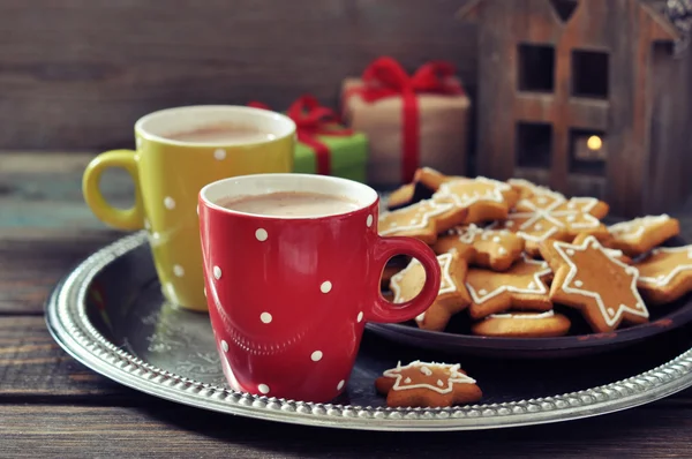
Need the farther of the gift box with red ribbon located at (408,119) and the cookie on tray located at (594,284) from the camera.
gift box with red ribbon
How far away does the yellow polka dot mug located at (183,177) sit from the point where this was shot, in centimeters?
79.7
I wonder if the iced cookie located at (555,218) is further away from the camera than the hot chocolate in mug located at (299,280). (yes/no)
yes
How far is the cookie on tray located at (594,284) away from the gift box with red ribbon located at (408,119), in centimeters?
33.4
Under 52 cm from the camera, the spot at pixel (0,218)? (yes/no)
no
